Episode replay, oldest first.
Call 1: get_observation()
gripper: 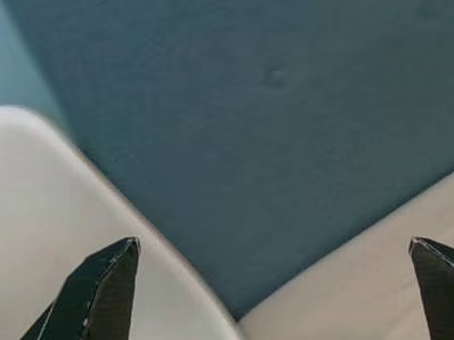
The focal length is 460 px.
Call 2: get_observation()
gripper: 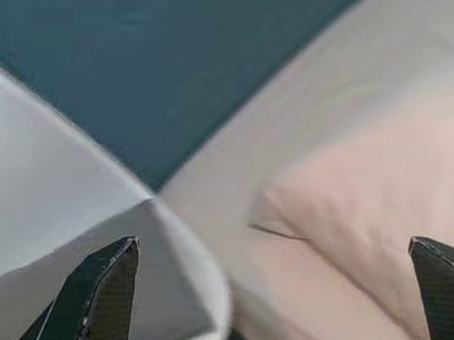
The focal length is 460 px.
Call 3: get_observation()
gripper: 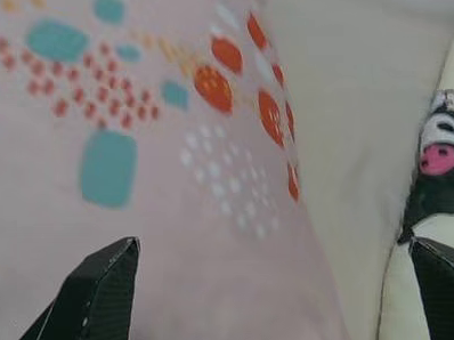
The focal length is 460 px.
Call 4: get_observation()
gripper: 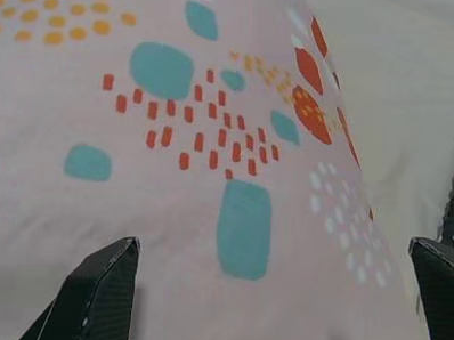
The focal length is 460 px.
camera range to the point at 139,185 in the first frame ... 487 millimeters
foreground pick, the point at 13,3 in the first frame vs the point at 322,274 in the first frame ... The point at 13,3 in the first frame
